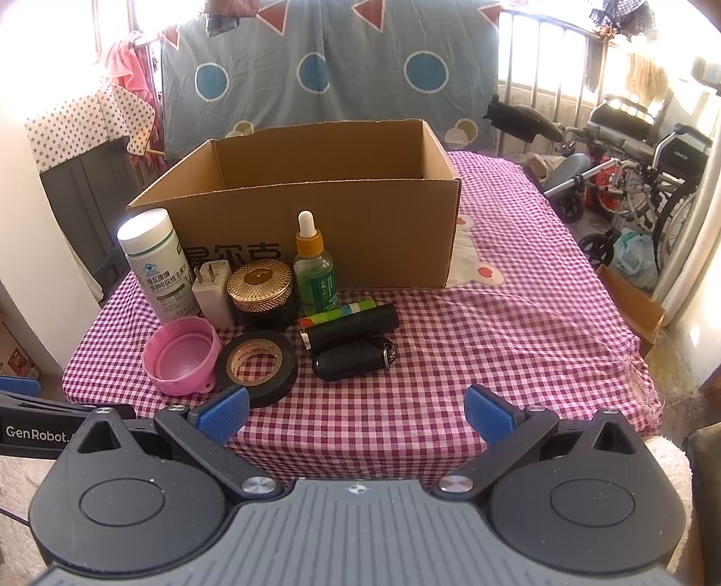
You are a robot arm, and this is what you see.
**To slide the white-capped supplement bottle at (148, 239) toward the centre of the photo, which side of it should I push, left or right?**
Left

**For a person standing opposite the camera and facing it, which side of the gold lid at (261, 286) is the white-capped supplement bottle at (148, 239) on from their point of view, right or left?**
Right

